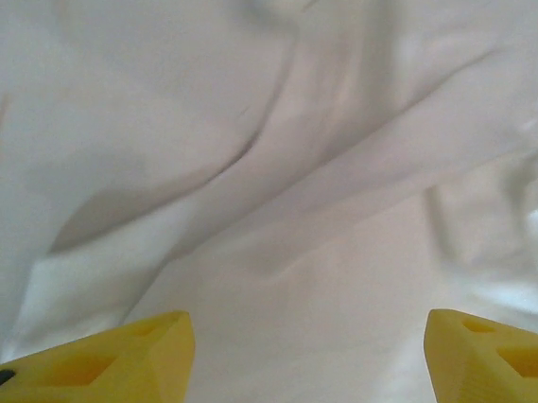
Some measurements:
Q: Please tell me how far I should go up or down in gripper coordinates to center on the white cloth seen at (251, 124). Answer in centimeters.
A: up 3.3 centimetres
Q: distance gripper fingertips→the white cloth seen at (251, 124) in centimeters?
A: 8.0 centimetres
